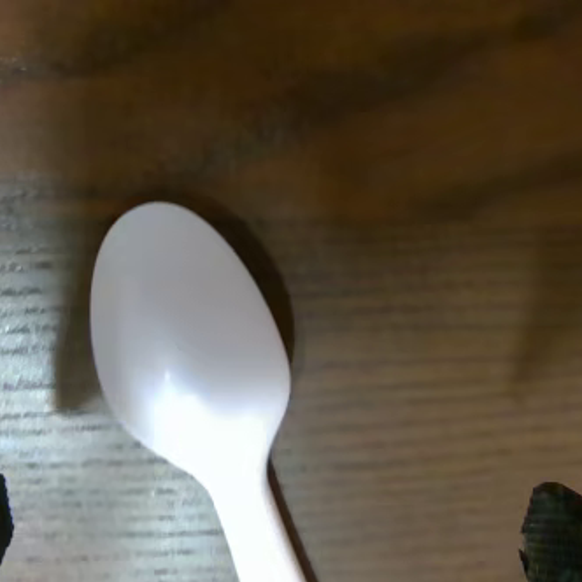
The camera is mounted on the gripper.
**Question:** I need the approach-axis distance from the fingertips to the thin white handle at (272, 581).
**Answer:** Something like 2.0 centimetres.

